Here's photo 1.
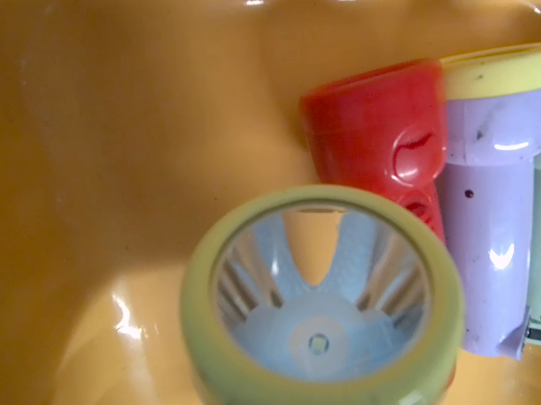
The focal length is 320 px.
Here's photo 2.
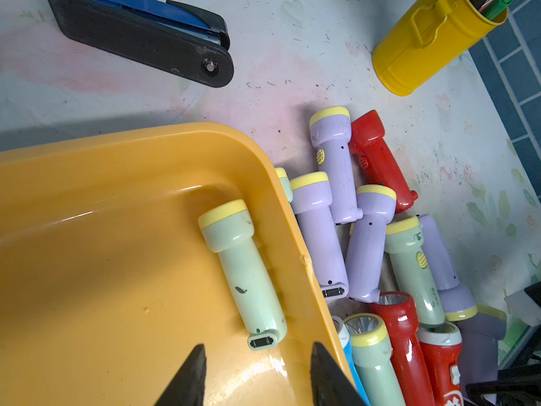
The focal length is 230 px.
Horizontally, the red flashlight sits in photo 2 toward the right.
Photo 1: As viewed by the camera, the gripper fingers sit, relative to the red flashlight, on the left.
